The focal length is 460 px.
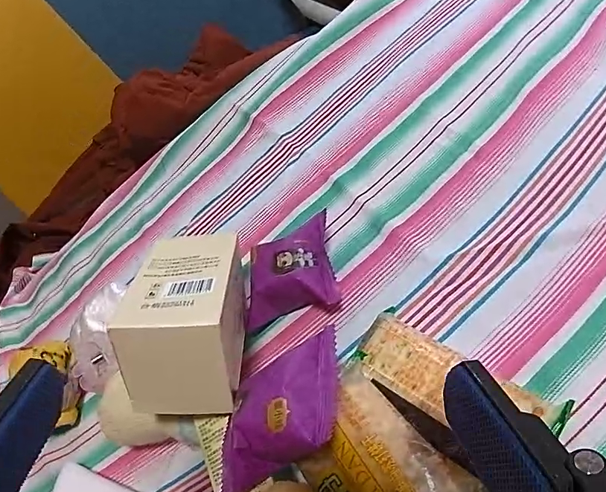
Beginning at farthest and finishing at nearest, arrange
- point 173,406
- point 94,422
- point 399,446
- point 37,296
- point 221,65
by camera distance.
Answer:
point 221,65
point 37,296
point 94,422
point 173,406
point 399,446

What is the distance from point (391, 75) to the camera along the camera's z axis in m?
0.328

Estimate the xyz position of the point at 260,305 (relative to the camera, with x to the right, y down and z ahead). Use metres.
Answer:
(-0.024, 0.034, 0.257)

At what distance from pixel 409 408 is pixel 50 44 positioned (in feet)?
3.000

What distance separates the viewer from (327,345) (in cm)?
18.6

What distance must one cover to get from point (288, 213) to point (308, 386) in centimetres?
15.9

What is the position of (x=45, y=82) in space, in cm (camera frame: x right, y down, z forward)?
(-51.6, -33.1, 77.8)

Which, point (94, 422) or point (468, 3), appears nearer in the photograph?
point (94, 422)

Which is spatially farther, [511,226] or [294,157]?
[294,157]

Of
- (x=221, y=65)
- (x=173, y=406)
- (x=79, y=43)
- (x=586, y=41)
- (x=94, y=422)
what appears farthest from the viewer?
(x=79, y=43)

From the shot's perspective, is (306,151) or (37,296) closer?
(306,151)

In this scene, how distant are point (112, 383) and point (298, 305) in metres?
0.119

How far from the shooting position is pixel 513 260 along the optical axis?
0.210 m

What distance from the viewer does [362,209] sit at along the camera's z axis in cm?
27.9

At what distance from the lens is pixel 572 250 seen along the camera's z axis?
195 mm

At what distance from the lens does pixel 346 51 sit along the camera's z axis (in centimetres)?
37.1

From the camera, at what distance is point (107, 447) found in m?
0.272

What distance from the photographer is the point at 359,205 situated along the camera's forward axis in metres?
0.282

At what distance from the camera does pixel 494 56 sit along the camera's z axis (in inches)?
11.21

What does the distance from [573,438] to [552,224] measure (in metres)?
0.106

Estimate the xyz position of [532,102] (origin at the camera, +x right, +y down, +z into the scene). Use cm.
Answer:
(14.5, -8.7, 25.0)

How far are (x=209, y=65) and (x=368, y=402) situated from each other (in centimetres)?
62.2

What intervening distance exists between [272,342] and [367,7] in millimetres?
314
